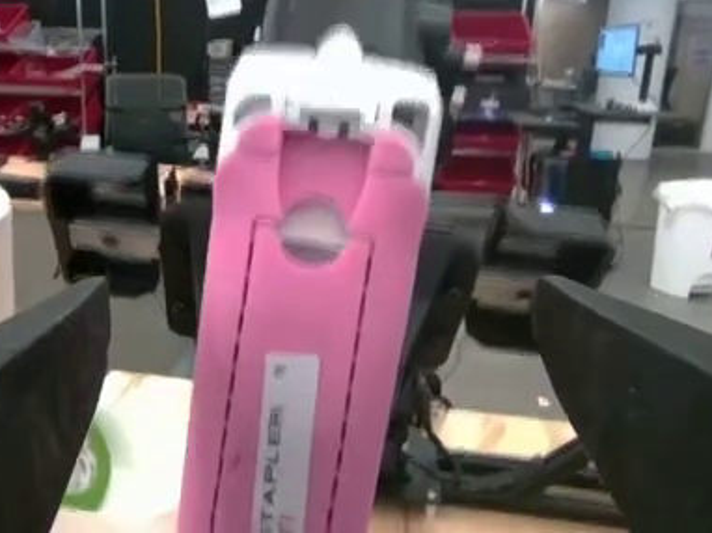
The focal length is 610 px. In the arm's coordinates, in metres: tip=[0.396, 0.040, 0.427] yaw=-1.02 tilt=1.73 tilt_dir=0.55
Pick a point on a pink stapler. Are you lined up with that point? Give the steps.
Pink stapler: pixel (330, 133)
Spot straight below the gripper: (331, 308)
Error right in the image ≈ -0.002 m
Error up in the image ≈ -0.001 m
Image right, in the arm's axes = (cos(yaw), sin(yaw)) = (cos(-1.02), sin(-1.02)) = (0.523, -0.852)
Image up, in the arm's axes = (-sin(yaw), cos(yaw)) = (0.852, 0.523)
Move = error right × image right + error up × image up = -0.002 × (0.523, -0.852) + (-0.001) × (0.852, 0.523) = (-0.002, 0.001) m
Target = tip + move = (0.396, 0.040) + (-0.002, 0.001) = (0.394, 0.041) m
Distance to move = √((-0.002)² + 0.001²) = 0.002 m
Lined up (within 0.02 m)? 0.002 < 0.02, so yes
